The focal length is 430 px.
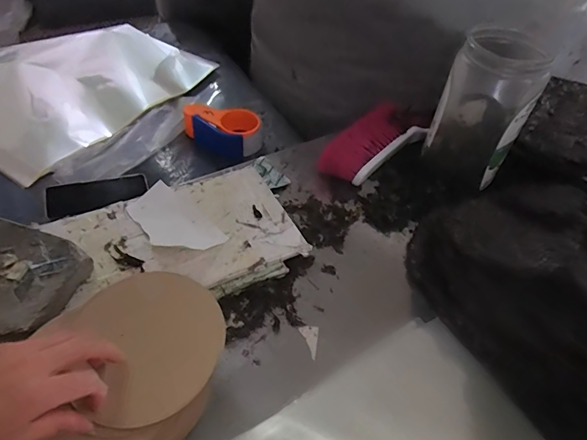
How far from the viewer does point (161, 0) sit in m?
1.12

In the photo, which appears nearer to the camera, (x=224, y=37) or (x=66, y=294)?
(x=66, y=294)

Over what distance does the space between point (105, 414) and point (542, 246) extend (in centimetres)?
45.2

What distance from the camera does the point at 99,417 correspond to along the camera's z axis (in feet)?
1.14

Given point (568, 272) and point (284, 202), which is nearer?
point (568, 272)

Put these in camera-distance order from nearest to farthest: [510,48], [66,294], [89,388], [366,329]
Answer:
[89,388] < [66,294] < [366,329] < [510,48]

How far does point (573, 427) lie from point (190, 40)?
1141mm

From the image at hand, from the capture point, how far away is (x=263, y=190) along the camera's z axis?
0.61 metres

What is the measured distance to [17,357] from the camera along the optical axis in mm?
305

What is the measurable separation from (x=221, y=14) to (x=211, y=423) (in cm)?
99.0

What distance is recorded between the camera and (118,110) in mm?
1082

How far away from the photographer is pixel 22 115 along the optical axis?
1.01 metres

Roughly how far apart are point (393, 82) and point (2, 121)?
3.038ft

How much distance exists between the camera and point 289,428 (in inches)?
15.76

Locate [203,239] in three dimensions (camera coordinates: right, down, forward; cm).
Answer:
(-11.4, 2.5, 53.6)

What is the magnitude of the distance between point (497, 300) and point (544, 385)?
89 mm

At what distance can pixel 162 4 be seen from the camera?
1.13m

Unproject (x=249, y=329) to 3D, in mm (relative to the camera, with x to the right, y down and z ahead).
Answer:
(-50, 125, 487)

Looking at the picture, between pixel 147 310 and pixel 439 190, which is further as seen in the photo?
pixel 439 190

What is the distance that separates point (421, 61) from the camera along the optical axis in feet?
2.43

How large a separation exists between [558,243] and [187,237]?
0.41 meters

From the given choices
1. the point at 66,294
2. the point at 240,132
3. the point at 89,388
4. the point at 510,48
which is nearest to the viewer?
the point at 89,388

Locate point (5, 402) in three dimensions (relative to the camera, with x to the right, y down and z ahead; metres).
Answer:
(-0.195, 0.124, 0.281)
